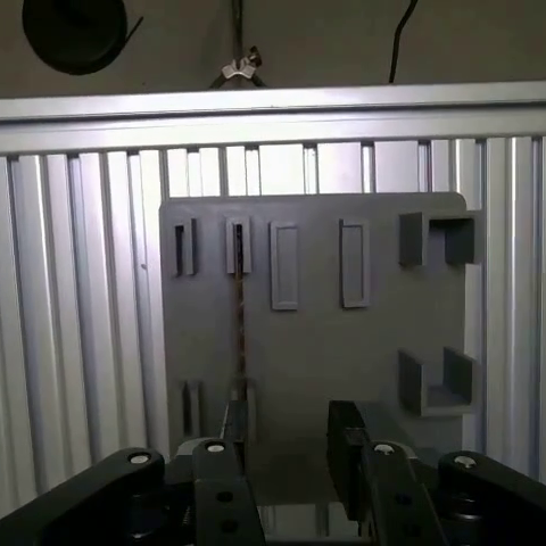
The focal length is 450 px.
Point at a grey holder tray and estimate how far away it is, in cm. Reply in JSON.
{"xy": [354, 278], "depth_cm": 29.8}
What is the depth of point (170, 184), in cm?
30.1
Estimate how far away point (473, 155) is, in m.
0.31
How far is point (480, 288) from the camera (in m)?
0.32
